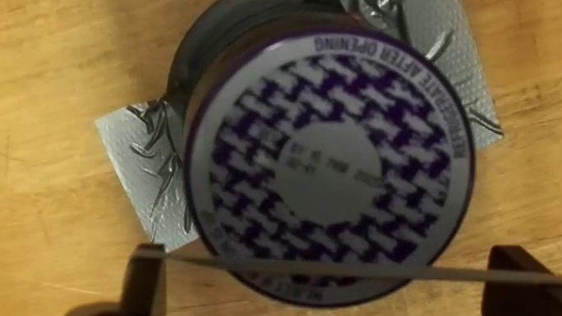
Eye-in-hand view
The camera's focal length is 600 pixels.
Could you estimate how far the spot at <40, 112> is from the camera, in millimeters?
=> 260 millimeters from the camera.
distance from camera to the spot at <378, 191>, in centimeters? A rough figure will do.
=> Depth: 15 centimeters.
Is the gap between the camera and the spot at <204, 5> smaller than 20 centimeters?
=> no
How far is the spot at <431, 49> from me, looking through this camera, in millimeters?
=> Looks like 263 millimeters.
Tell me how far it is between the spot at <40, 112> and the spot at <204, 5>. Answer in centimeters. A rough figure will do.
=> Looks like 9 centimeters.
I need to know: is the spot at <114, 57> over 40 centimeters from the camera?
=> no
